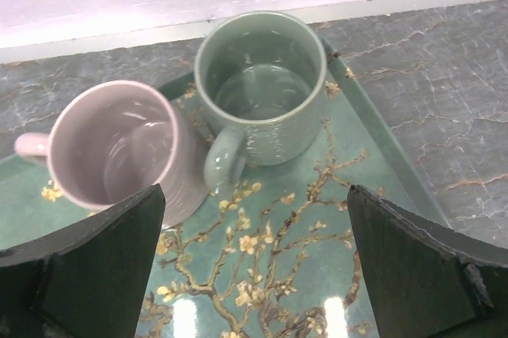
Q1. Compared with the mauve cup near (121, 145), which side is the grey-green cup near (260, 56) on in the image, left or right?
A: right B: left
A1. A

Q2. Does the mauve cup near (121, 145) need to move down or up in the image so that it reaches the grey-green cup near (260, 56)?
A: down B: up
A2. B

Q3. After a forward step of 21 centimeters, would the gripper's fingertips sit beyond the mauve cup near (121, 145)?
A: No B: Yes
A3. B

